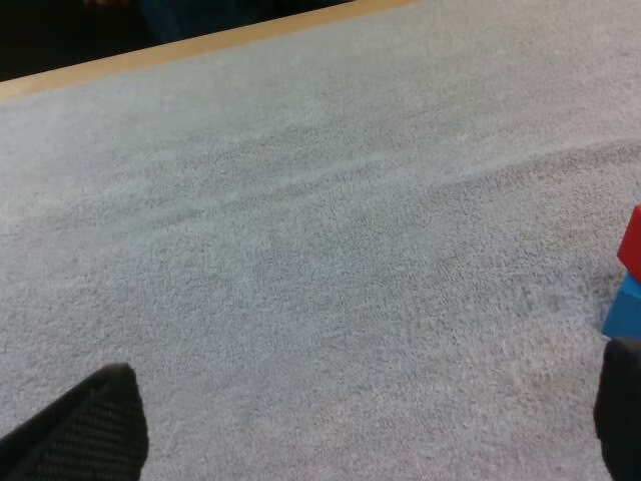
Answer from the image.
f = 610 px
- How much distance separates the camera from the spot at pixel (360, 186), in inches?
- Approximately 19.0 inches
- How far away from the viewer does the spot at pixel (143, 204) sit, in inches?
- Approximately 19.5 inches
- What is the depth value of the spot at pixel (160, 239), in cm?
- Approximately 46.5 centimetres
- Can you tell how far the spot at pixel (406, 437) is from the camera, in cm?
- Approximately 33.4 centimetres
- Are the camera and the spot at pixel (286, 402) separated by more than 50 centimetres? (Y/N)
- N
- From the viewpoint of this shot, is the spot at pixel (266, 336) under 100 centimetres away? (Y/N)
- Y
